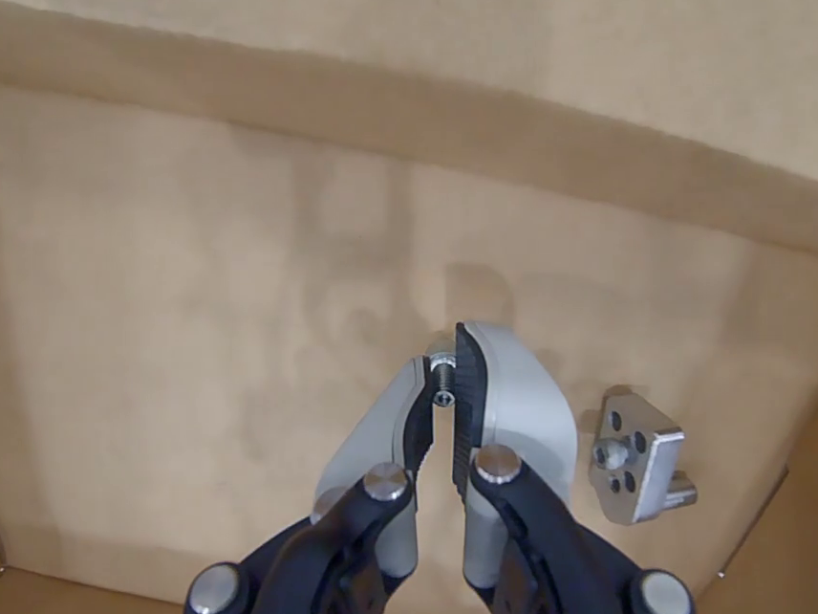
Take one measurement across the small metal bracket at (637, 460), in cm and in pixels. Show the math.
Real span ≈ 4.0 cm
Endpoints: (623, 391), (650, 518)
Apparent span = √((650 - 623)² + (518 - 391)²) = 130 px
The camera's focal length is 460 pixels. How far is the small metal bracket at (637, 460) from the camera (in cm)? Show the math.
Distance from the camera = focal length × real span / apparent span = 460 × 4.0 / 130 = 14.2 cm
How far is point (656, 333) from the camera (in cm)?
14.2
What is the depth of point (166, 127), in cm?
11.7
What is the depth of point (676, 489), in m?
0.155
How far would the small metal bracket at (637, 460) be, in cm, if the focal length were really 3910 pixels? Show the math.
Distance from the camera = focal length × real span / apparent span = 3910 × 4.0 / 130 = 120.3 cm
